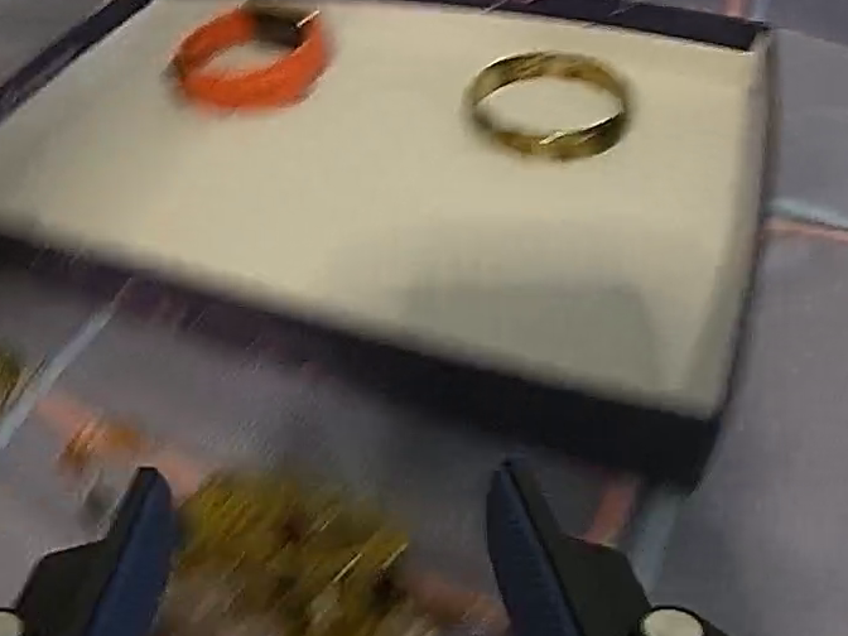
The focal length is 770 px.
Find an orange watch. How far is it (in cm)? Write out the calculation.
Position in the image: (273, 83)
Edge pixels: (173, 79), (324, 37)
Size in pixels = √((324 − 173)² + (79 − 37)²) = 157 px
True size ≈ 6.5 cm
Distance from the camera = focal length × true size / size in pixels = 770 × 6.5 / 157 = 31.9 cm
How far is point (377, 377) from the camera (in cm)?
18.7
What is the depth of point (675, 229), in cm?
22.1
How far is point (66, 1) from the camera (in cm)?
43.8
